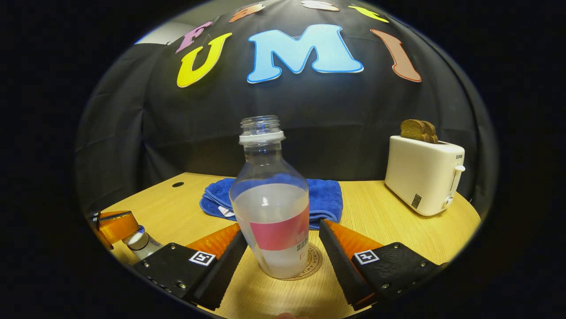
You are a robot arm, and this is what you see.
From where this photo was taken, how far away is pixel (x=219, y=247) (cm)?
8.3
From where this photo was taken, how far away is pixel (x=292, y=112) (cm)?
31.9
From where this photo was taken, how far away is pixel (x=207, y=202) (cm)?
24.5
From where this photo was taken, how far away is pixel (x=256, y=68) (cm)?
30.0
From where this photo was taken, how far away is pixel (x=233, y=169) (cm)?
43.1
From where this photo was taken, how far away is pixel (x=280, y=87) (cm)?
30.4
